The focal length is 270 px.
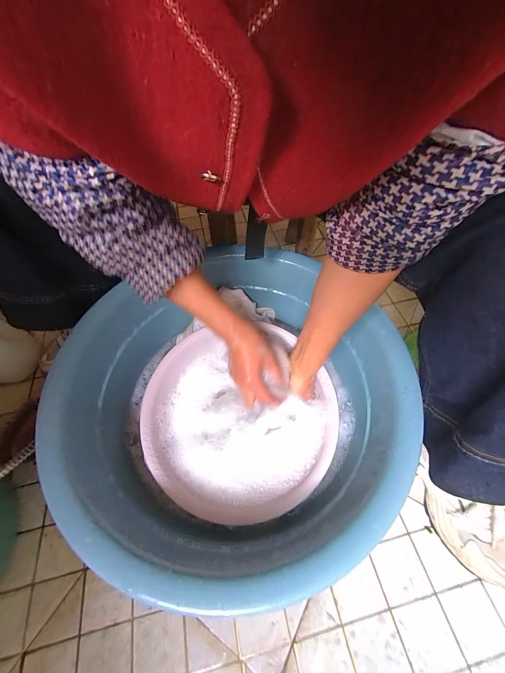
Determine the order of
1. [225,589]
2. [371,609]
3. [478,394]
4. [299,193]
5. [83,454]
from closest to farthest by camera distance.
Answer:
[299,193] → [225,589] → [478,394] → [83,454] → [371,609]

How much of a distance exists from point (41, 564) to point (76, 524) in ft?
0.85

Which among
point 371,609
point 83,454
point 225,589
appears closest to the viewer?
point 225,589

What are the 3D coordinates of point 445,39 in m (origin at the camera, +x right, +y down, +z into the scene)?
(0.077, -0.119, 0.107)

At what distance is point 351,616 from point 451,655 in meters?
0.13

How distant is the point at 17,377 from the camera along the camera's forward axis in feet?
1.83

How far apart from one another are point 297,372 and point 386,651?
386mm

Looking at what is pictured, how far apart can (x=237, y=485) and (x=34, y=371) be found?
1.726 feet

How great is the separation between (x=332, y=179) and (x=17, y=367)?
2.256 ft

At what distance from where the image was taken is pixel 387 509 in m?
0.27

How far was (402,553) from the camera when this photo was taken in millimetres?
407

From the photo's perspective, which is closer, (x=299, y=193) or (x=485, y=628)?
(x=299, y=193)

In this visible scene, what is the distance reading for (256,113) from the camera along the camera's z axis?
15.6 cm

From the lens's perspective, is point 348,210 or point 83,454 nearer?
point 348,210

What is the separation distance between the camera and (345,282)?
0.994ft

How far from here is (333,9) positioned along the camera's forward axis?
123 millimetres

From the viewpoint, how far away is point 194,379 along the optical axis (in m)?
0.49

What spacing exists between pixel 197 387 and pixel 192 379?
0.02 metres

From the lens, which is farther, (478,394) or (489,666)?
(489,666)

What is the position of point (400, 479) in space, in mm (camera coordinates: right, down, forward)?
(162, 156, 290)

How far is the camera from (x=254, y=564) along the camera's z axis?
0.892 feet

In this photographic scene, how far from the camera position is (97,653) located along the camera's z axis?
1.183ft

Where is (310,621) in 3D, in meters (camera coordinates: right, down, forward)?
(0.082, 0.401, 0.374)
